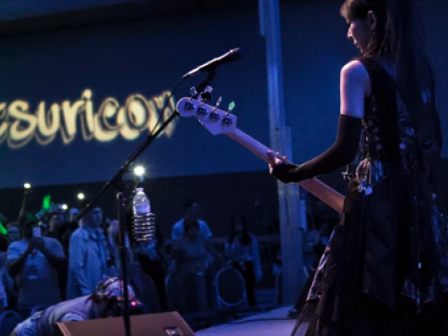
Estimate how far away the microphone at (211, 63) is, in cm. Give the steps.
Edge pixels: (181, 77), (241, 53)
Physical span across the view ≈ 25.2 cm
Span in the image = sqrt((241 - 181)^2 + (77 - 53)^2) = 65 px
Focal length ≈ 800 px
Depth = focal length * physical span / span in the image = 800 * 25.2 / 65 = 310.2 cm
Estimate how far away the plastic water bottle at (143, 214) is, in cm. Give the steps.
Edge pixels: (141, 187), (142, 242)
Physical span across the view ≈ 23.6 cm
Span in the image = sqrt((142 - 141)^2 + (242 - 187)^2) = 55 px
Depth = focal length * physical span / span in the image = 800 * 23.6 / 55 = 343.3 cm
